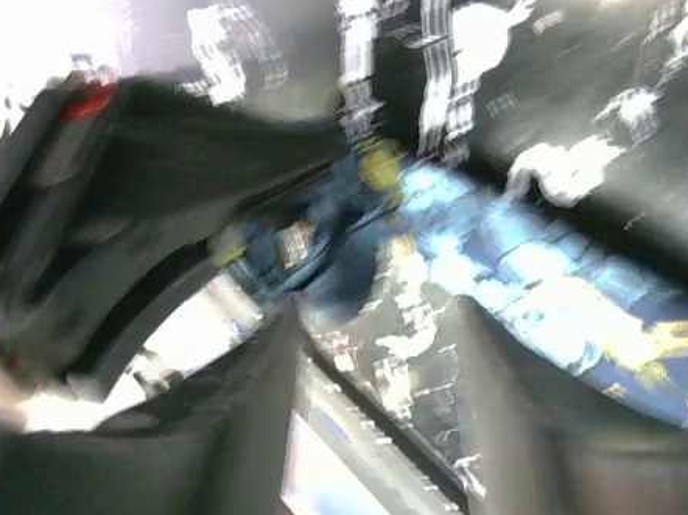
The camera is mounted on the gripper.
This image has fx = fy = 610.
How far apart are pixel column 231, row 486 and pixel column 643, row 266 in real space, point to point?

~12.7 centimetres

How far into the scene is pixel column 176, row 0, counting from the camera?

About 28.8 centimetres from the camera.

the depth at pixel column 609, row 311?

Roughly 16.1 centimetres.

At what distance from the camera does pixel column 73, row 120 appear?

Around 20.3 centimetres.

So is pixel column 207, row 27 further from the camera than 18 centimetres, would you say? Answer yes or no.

yes

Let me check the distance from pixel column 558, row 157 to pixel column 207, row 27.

I'd say 18.7 centimetres.

